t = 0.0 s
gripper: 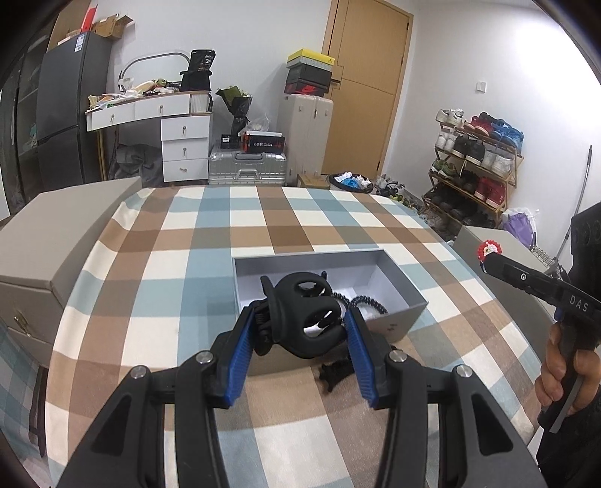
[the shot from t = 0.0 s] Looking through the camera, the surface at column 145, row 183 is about 4.5ft away.
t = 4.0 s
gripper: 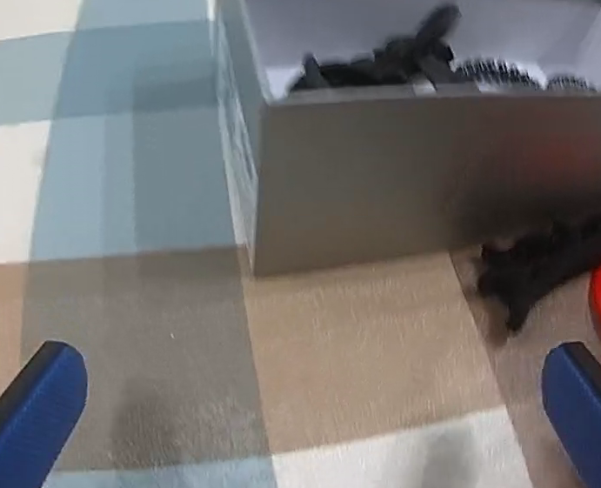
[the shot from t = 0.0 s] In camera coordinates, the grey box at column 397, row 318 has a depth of 0.7ft.
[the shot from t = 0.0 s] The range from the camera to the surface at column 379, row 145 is 7.0ft.
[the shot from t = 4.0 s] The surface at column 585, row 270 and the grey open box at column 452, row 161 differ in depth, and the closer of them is the grey open box at column 452, row 161.
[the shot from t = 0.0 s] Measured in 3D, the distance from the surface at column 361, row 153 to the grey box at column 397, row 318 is 7.6ft.
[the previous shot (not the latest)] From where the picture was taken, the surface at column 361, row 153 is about 7.0ft away.
